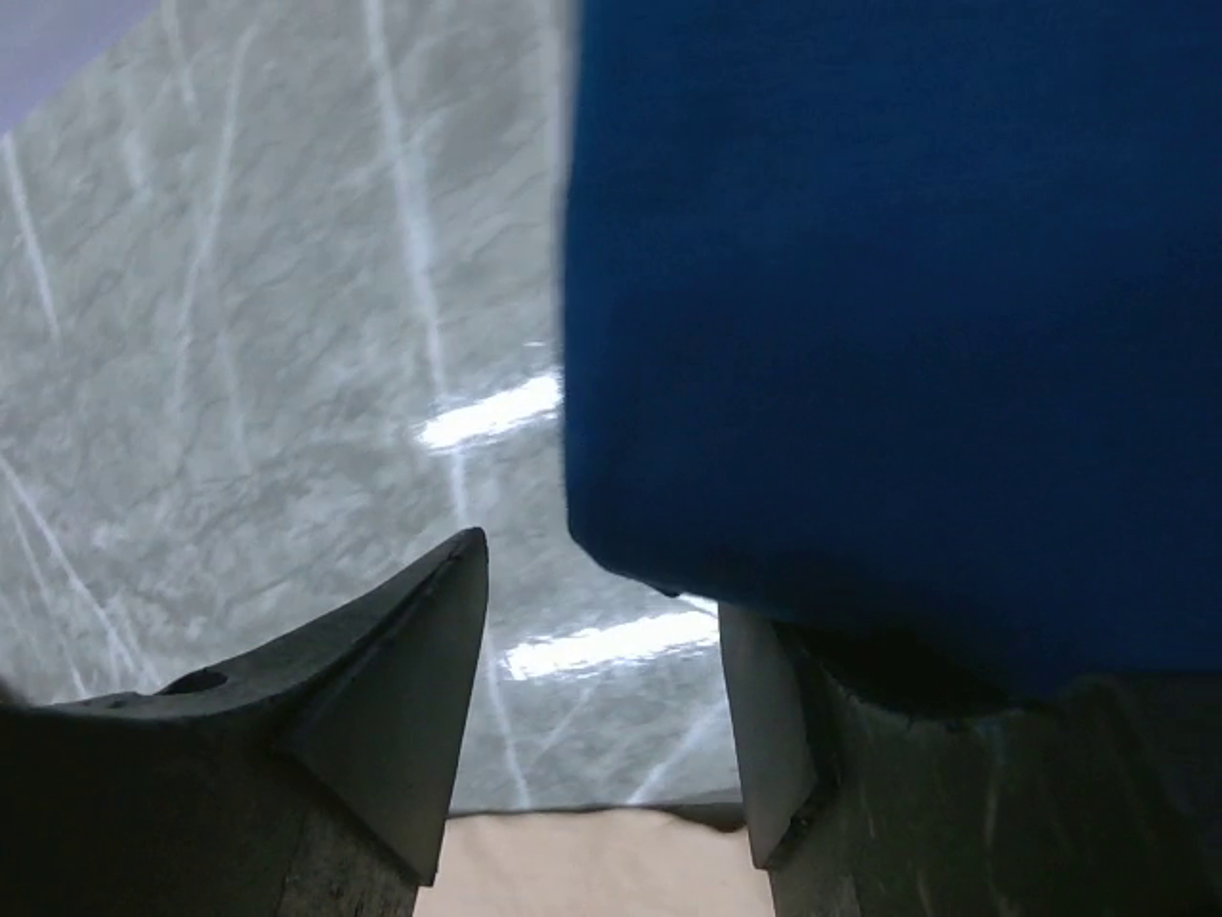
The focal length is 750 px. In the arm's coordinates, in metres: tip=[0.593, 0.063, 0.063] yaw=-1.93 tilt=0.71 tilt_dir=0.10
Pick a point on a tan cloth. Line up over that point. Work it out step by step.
Tan cloth: pixel (625, 864)
Going straight down, the gripper lands at: (666, 490)
Offset right in the picture: about -0.013 m
Offset up in the picture: about -0.119 m
Picture right, in the arm's axes = (cos(yaw), sin(yaw)) = (cos(-1.93), sin(-1.93)) = (-0.352, -0.936)
Picture up, in the arm's axes = (-sin(yaw), cos(yaw)) = (0.936, -0.352)
Move = offset right * picture right + offset up * picture up = -0.013 * (-0.352, -0.936) + (-0.119) * (0.936, -0.352) = (-0.107, 0.054) m
Goal = tip + move = (0.593, 0.063) + (-0.107, 0.054) = (0.486, 0.117) m
Length of the move = sqrt((-0.107)^2 + 0.054^2) = 0.120 m
Lined up to begin with (within 0.02 m)? 0.120 >= 0.02, so no
